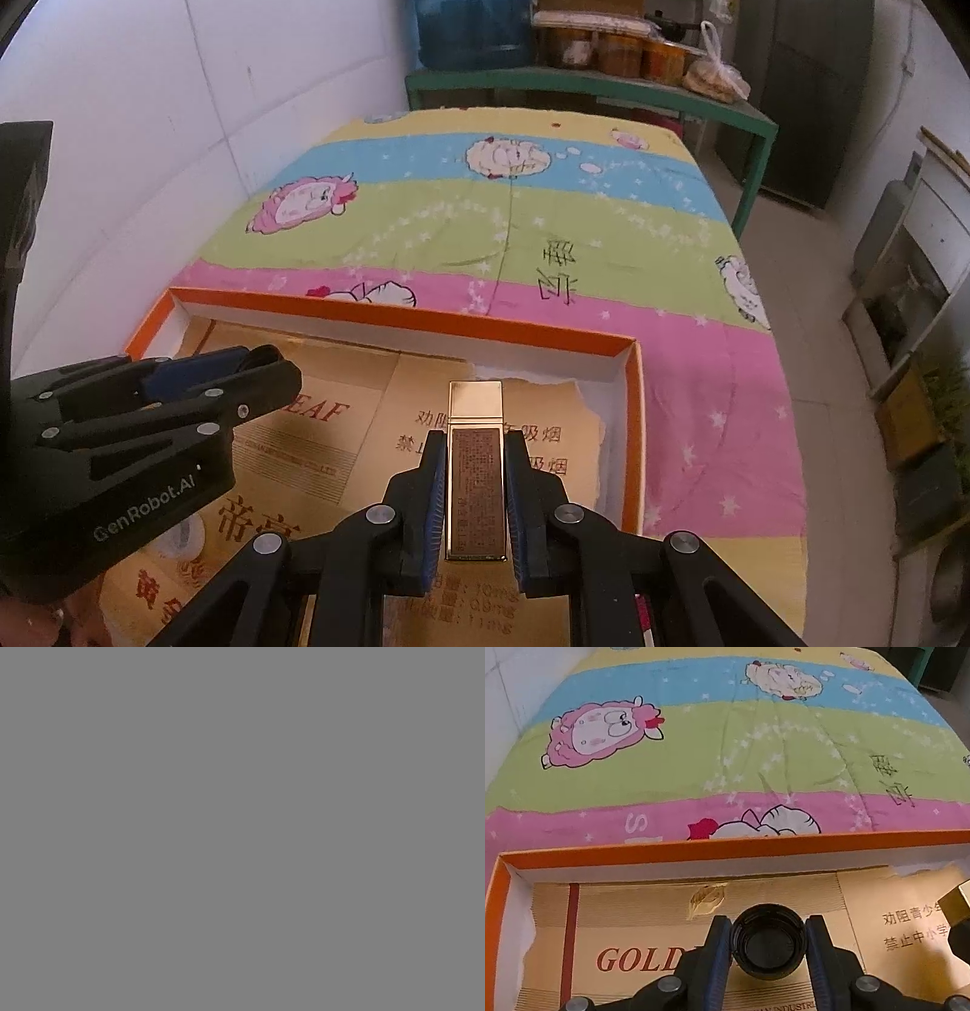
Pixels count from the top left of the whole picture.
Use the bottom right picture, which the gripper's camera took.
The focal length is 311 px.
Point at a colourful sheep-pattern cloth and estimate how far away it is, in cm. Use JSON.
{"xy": [774, 734], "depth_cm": 24.9}
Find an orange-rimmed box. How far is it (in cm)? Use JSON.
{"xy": [723, 846], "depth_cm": 14.3}
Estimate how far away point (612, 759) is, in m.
0.21
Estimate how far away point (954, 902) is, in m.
0.13
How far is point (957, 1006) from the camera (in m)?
0.06
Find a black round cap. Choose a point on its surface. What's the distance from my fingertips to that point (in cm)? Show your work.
Where the fingertips would meet: at (769, 924), depth ~ 13.1 cm
Black round cap: at (768, 944), depth ~ 12.0 cm
Ahead = object depth - fingertip depth = 12.0 - 13.1 = -1.1 cm
Right of the fingertips ~ 0.0 cm
Down from the fingertips ~ 0.5 cm
Straight-line distance = sqrt(ahead**2 + right**2 + down**2) = sqrt((-1.1)**2 + 0.0**2 + 0.5**2) = 1.2 cm
